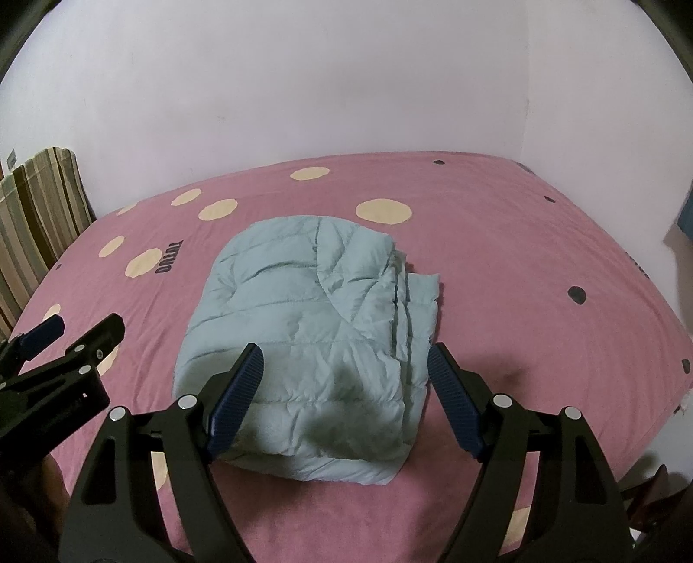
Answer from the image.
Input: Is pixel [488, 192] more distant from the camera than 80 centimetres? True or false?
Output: false
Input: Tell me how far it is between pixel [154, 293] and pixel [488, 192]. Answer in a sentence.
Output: The segment joining pixel [154, 293] and pixel [488, 192] has a length of 71.2 centimetres.
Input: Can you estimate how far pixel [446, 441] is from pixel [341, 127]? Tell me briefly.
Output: The distance separating pixel [341, 127] and pixel [446, 441] is roughly 67.2 centimetres.
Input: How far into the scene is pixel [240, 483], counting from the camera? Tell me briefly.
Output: From the lens, pixel [240, 483] is about 16.8 centimetres away.
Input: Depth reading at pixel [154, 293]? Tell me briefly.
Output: The image puts pixel [154, 293] at a depth of 37.1 centimetres.
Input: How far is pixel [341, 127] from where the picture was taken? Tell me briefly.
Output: The range from the camera to pixel [341, 127] is 59.2 centimetres.
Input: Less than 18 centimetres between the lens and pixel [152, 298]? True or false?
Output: false
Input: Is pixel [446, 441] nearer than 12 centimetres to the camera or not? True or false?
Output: false
